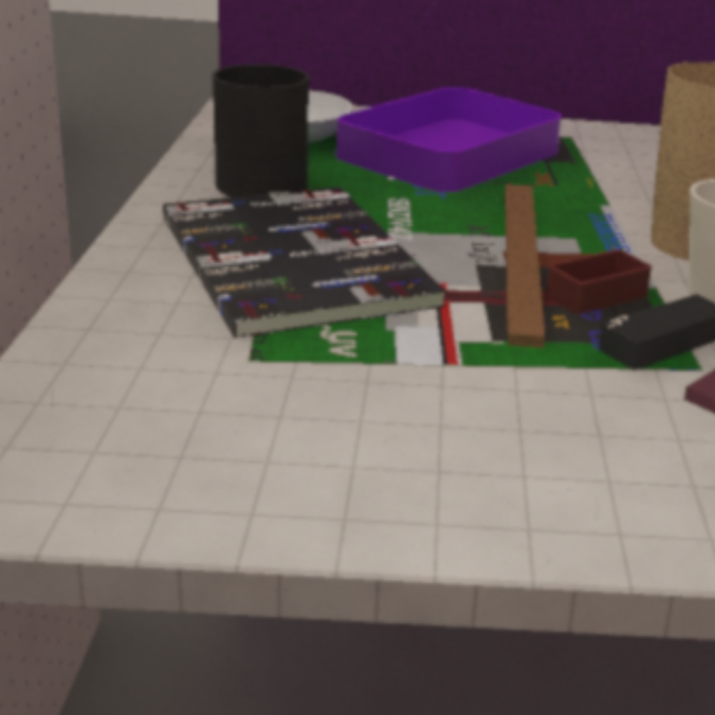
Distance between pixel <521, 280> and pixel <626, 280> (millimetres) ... 76
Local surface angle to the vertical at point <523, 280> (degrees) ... 90
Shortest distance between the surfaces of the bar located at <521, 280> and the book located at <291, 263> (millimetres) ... 44
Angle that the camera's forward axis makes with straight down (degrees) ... 61
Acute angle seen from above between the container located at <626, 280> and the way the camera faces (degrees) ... 60
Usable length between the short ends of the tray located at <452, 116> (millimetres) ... 193
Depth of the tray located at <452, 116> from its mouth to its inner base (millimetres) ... 35
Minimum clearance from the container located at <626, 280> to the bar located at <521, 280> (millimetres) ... 5
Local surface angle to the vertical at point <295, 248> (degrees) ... 90
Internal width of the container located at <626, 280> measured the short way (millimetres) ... 33
